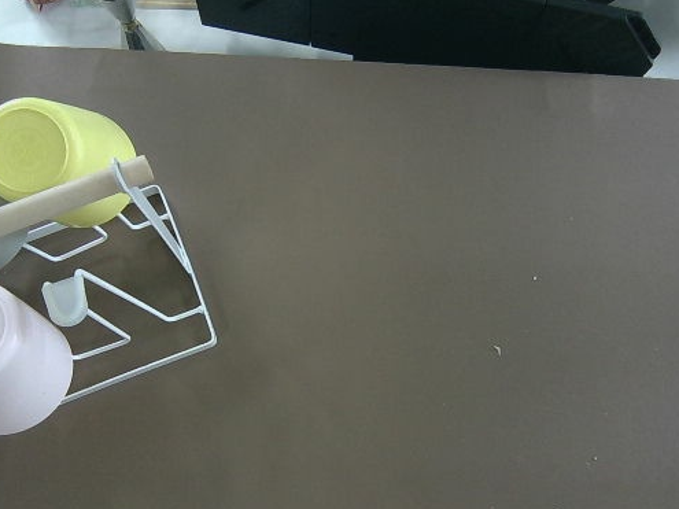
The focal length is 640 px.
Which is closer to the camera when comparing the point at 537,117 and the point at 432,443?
the point at 432,443

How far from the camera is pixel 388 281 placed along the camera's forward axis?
1.599 feet

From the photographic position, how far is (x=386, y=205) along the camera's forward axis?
50.5 cm

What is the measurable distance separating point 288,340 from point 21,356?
199mm

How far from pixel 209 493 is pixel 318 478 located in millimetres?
78

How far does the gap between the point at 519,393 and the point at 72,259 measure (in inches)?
13.75

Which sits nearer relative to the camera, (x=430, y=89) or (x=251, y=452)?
(x=251, y=452)

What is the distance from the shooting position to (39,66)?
52.3cm

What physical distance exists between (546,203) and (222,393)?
0.949ft

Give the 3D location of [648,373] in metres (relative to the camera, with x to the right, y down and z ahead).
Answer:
(0.228, 0.088, 0.478)

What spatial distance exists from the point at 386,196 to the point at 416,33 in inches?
6.32

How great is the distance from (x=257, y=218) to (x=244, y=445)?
0.561 ft

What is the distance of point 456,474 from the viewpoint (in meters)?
0.451

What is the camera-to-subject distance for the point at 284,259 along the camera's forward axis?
488 millimetres

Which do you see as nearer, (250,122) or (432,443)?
(432,443)

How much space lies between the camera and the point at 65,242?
0.482 metres

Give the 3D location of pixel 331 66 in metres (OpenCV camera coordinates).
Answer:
(-0.007, -0.155, 0.536)

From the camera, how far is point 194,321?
1.541 ft

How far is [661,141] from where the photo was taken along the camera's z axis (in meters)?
0.531

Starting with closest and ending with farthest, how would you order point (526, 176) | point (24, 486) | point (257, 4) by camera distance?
point (24, 486)
point (526, 176)
point (257, 4)

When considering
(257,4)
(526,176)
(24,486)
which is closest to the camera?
(24,486)

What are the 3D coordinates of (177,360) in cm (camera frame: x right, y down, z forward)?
(-11.9, 7.8, 46.2)

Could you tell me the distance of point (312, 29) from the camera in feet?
1.941
